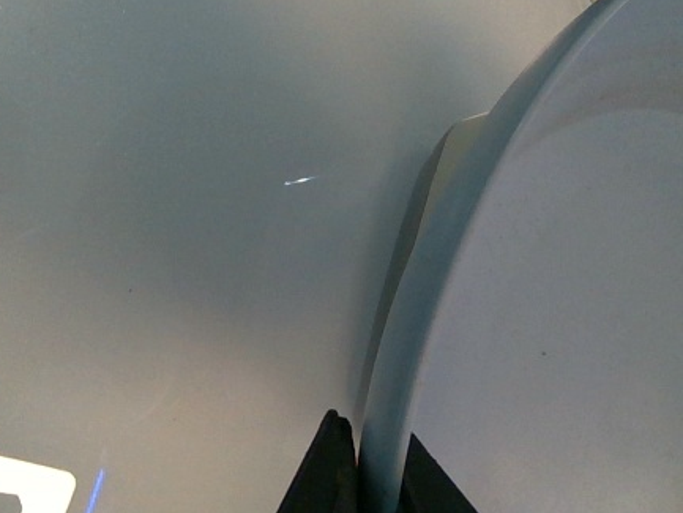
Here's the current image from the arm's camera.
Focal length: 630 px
nearer the camera? the point at (532, 363) or the point at (21, 485) Answer: Closer: the point at (532, 363)
Estimate depth: the plate located at (589, 385). Measure in centimeters. Answer: Its depth is about 14.2 cm.
I want to know how far the plate located at (589, 385) is from the point at (421, 33). Measure in centimeters. Answer: Straight line: 37.3 cm.
Depth estimate for the point at (505, 468), please. Measure in centimeters. Answer: It's roughly 12.9 cm from the lens.
the depth at the point at (421, 33), in centimeters? Answer: The depth is 46.4 cm.
How far apart are the point at (70, 352) and the point at (21, 485) in real space, point to point, in centimeters? Answer: I'd say 6.5 cm.
Tell me if the point at (349, 319) is farther away than the point at (70, 352). Reply YES or NO. Answer: YES
What is the depth value of the point at (128, 235), in centimeters? Answer: I'd say 32.3 cm.
